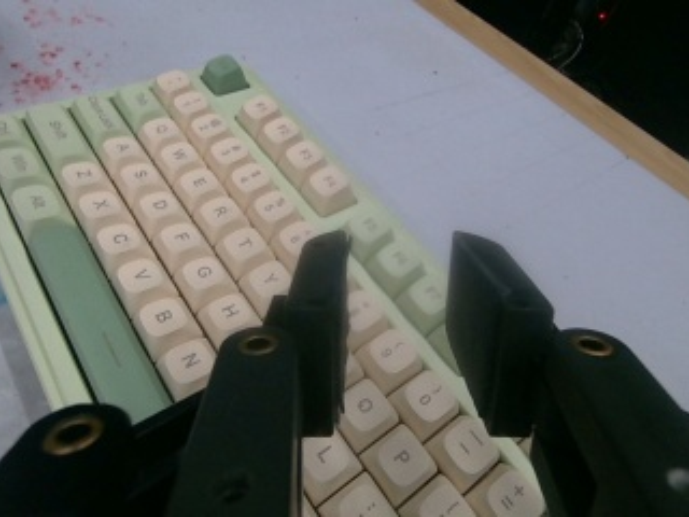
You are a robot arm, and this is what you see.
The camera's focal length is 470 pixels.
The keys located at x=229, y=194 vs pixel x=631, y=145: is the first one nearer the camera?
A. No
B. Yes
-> B
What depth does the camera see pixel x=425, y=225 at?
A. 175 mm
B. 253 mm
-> B
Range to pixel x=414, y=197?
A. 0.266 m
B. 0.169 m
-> A
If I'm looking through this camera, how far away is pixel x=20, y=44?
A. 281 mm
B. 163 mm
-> A
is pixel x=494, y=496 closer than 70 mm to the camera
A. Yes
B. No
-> B
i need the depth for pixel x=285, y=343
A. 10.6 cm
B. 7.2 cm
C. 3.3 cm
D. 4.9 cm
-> B
